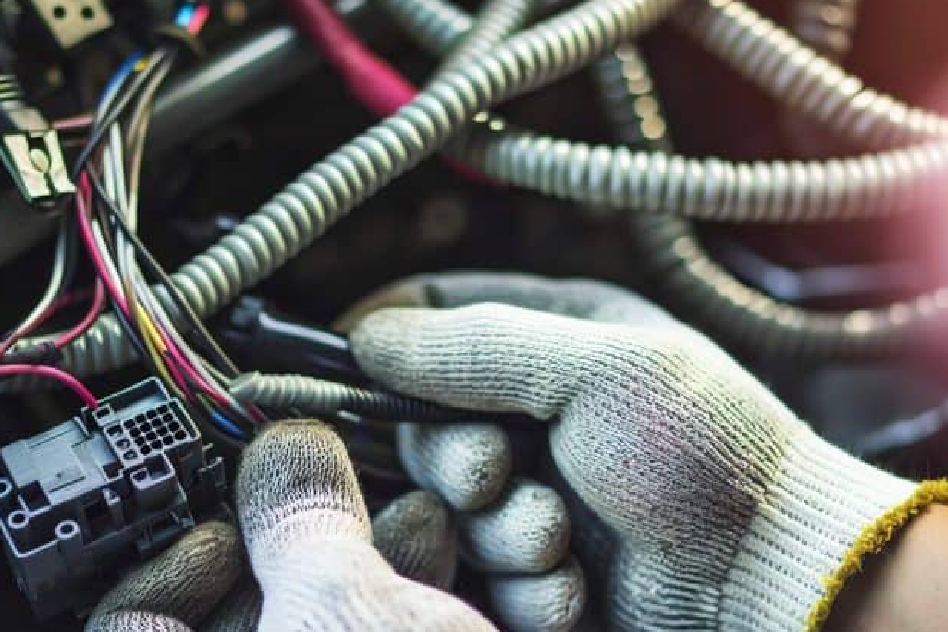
Say whether the white work glove at pixel [645, 467] is located less than 10in from the camera that shot this. No
Say whether the connector housing at pixel [102, 493] is located less than 57in from the camera that shot this. Yes
Say whether the bundle of wire at pixel [134, 258] is located less than 39in from the camera that shot this. Yes
Say whether point [623, 178] is located less than 50in from the camera that shot this. Yes
